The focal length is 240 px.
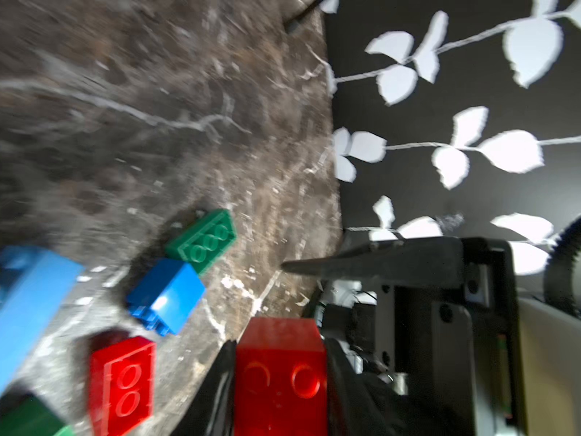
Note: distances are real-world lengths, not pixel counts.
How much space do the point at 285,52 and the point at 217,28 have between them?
0.161 meters

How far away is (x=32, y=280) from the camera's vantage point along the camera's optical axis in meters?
0.102

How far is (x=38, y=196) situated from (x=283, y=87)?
333 millimetres

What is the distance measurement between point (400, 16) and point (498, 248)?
0.612 m

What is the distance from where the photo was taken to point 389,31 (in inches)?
21.77

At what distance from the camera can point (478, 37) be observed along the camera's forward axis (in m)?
0.504

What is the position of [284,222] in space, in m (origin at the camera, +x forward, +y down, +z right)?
(0.391, 0.007, -0.011)

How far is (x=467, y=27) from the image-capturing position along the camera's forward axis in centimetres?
50.4

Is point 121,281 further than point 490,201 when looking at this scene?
No

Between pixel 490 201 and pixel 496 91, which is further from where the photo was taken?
pixel 490 201

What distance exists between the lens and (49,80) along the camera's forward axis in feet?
0.417

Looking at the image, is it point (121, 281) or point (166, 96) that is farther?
point (166, 96)

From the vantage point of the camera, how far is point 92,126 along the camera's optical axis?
0.147 m

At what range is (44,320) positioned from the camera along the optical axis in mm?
107

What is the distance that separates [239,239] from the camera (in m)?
0.289

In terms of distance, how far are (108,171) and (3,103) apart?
56 mm

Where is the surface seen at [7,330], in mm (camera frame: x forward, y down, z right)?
(96, 45, -120)
